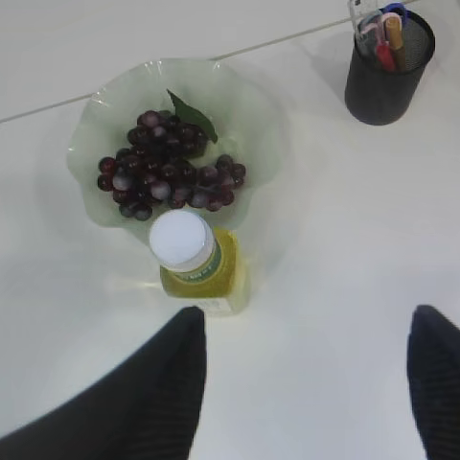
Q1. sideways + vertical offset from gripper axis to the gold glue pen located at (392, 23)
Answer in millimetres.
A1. 84 mm right, 80 mm up.

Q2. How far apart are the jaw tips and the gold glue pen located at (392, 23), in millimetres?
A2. 397 mm.

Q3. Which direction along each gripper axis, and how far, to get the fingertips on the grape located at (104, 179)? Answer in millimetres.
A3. 193 mm left, 62 mm down, 342 mm forward.

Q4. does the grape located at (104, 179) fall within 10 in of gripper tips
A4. No.

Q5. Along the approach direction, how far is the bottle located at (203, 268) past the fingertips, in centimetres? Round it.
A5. 19 cm.

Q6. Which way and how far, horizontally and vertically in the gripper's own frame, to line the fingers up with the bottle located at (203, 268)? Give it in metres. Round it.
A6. 0.07 m left, 0.08 m down.

